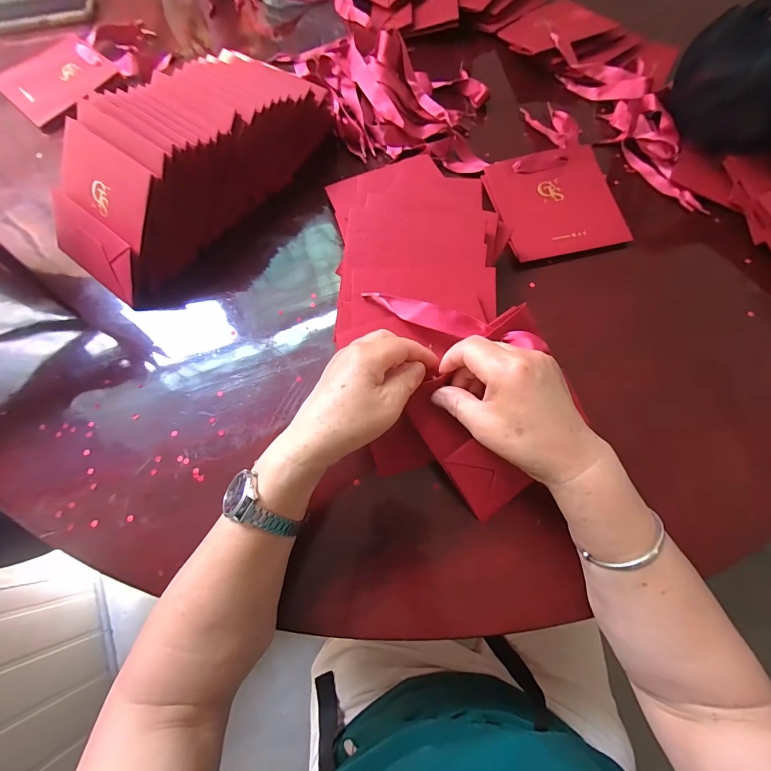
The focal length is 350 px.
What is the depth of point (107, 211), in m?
0.352
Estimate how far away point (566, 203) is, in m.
0.397
